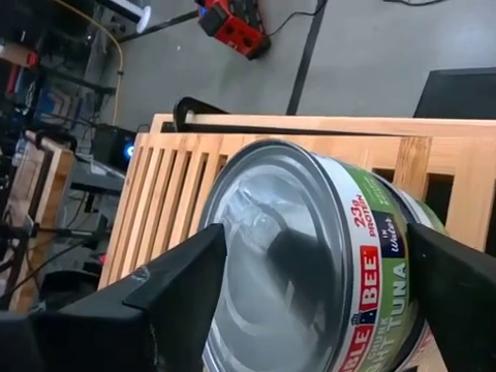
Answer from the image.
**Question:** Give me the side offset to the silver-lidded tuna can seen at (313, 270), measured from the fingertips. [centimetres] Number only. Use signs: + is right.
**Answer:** -0.4

